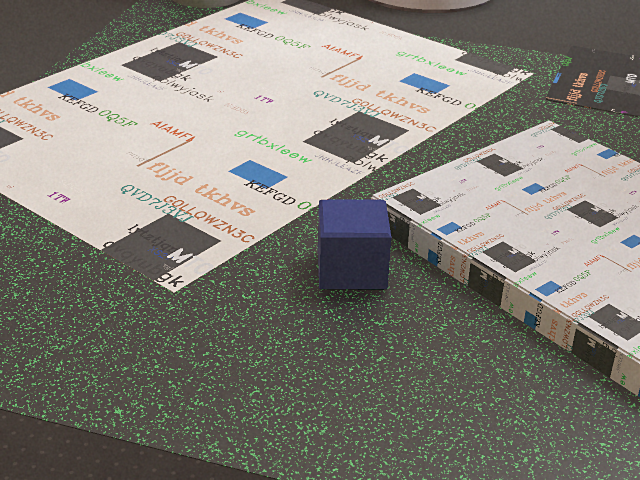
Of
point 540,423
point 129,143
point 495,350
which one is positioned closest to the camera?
point 540,423

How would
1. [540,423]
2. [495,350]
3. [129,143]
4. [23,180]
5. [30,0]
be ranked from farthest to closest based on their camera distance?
[30,0] > [129,143] > [23,180] > [495,350] > [540,423]

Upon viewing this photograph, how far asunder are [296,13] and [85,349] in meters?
0.364

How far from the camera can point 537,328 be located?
40.7cm

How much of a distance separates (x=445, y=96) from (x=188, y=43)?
17.0 centimetres

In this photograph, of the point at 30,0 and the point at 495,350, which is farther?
the point at 30,0

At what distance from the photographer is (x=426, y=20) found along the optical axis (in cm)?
68.6

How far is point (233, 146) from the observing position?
0.530m

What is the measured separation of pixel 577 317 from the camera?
1.283 feet

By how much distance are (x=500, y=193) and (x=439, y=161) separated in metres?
0.062

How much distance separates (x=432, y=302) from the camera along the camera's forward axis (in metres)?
0.422

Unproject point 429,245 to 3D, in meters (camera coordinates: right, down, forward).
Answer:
(0.048, 0.002, 0.443)

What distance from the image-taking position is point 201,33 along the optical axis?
0.656 meters

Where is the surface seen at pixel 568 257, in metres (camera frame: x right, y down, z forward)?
(0.104, 0.007, 0.425)

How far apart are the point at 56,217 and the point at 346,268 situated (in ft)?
0.470

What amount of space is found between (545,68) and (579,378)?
0.947 ft

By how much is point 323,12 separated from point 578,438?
1.352ft

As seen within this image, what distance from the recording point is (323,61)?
623 millimetres

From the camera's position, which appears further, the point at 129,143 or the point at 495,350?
the point at 129,143

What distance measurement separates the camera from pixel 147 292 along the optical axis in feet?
1.389

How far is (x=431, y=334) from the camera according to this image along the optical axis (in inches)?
15.92

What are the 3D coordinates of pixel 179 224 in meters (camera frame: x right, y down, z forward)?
(-0.065, -0.007, 0.467)
